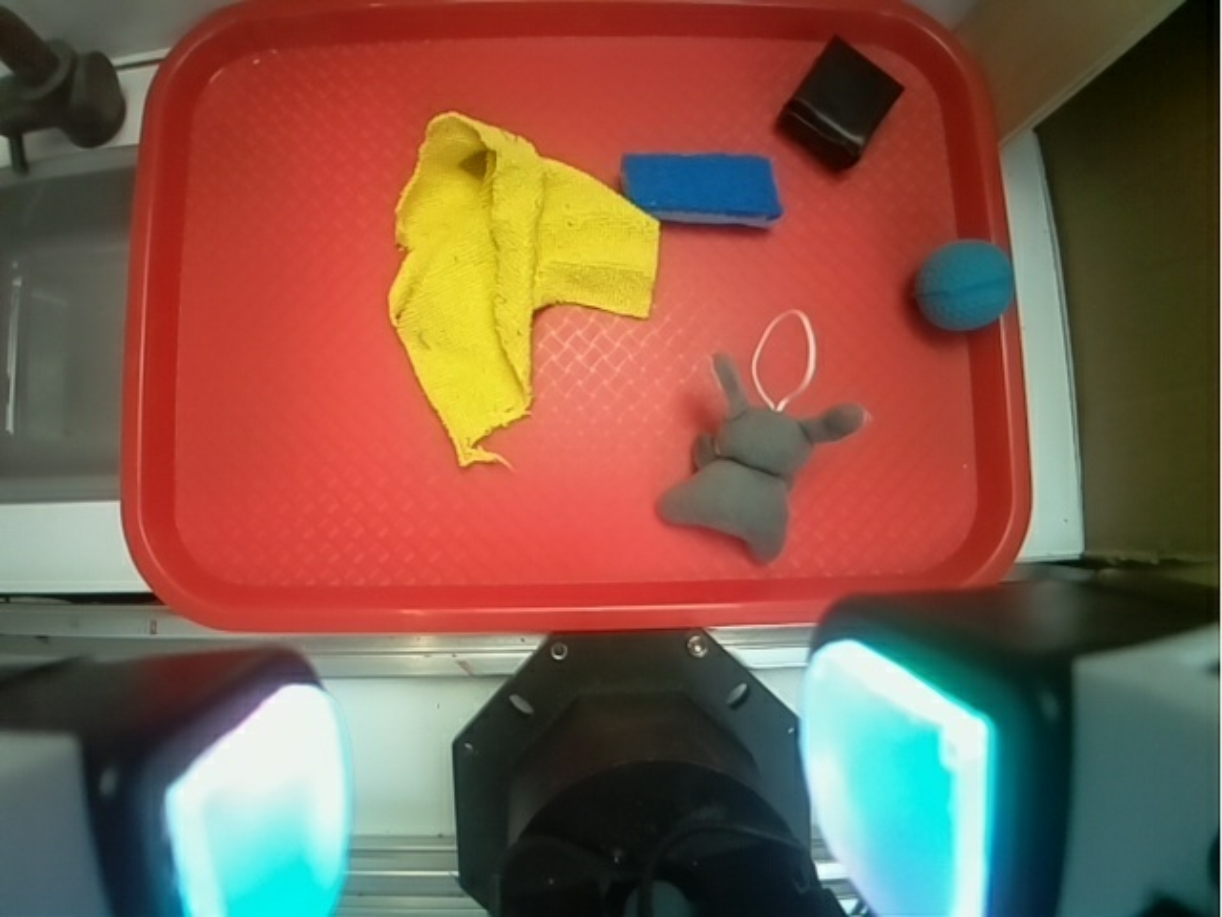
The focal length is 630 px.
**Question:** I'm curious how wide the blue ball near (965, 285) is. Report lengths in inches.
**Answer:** 1.6 in or so.

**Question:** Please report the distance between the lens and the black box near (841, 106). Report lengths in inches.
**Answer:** Around 11.0 in.

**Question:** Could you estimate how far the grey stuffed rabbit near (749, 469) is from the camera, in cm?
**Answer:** About 25.5 cm.

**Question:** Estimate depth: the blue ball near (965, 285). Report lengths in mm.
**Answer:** About 265 mm from the camera.

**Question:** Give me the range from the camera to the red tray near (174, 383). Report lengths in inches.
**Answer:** Looks like 11.3 in.

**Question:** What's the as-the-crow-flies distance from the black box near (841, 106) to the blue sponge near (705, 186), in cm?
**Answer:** roughly 7.6 cm

